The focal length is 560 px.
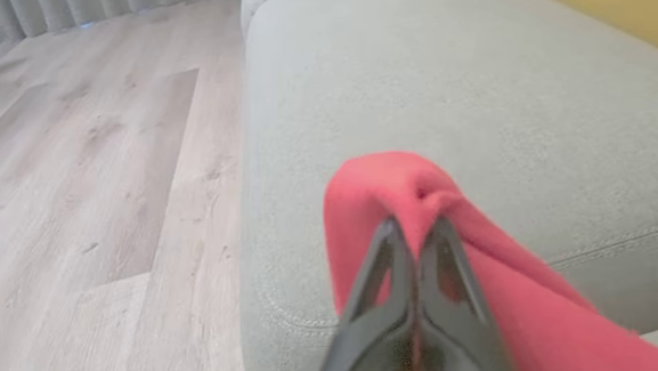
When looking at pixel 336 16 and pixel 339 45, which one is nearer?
pixel 339 45

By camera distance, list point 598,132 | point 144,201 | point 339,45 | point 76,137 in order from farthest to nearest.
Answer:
point 76,137 → point 144,201 → point 339,45 → point 598,132

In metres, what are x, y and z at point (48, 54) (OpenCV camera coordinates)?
(-1.333, -0.632, 2.868)

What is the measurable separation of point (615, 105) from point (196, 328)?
727 millimetres

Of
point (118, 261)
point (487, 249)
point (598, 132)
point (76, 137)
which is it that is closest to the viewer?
point (487, 249)

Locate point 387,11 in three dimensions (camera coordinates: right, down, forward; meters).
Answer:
(0.098, -0.291, 0.927)

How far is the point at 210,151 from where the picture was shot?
4.985 feet

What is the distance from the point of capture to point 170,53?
2.42 m

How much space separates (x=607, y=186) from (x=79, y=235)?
1161 millimetres

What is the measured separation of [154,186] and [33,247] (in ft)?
0.92

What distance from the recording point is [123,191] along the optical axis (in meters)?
1.43

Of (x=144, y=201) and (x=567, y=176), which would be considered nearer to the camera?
(x=567, y=176)

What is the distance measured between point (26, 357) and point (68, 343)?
0.07 m

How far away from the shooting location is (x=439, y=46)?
2.410ft

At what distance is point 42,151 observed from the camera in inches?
70.23

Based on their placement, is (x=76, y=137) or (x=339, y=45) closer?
(x=339, y=45)

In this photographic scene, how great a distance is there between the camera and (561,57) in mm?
631

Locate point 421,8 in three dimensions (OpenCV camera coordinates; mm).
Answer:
(154, -295, 913)

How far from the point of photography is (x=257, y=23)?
1.19 m

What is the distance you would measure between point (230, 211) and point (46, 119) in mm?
1120

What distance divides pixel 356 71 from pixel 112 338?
2.013ft

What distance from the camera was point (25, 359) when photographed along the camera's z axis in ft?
3.23

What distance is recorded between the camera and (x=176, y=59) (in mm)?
2317
